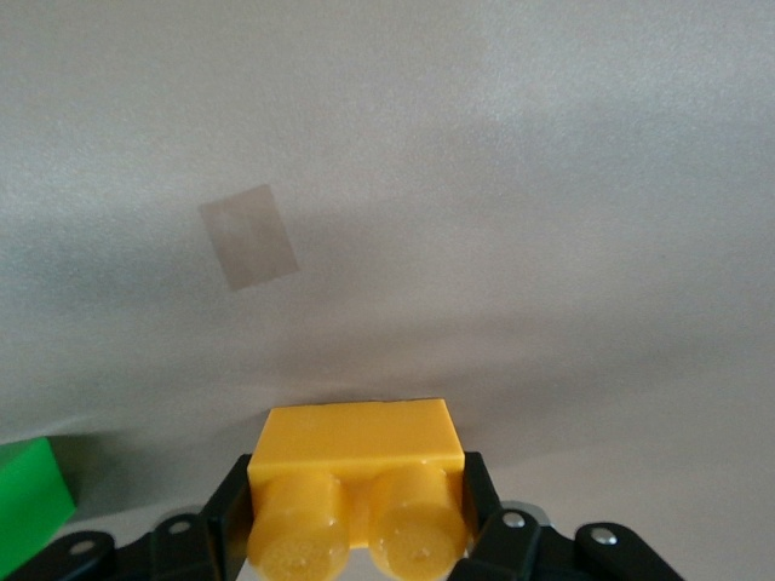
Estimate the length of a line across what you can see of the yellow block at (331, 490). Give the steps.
Physical size: about 6.0 cm
Opposite edges: (252, 490), (460, 490)
Size in pixels = 460 - 252 = 208 px
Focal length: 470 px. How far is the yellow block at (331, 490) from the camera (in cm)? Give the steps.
Distance = focal length * physical size / size in pixels = 470 * 6.0 / 208 = 13.6 cm
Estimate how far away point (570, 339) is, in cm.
17.3
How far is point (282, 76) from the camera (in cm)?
14.6
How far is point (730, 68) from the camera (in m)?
0.157
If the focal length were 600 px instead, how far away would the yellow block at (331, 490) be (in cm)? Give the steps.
Distance = focal length * physical size / size in pixels = 600 * 6.0 / 208 = 17.3 cm
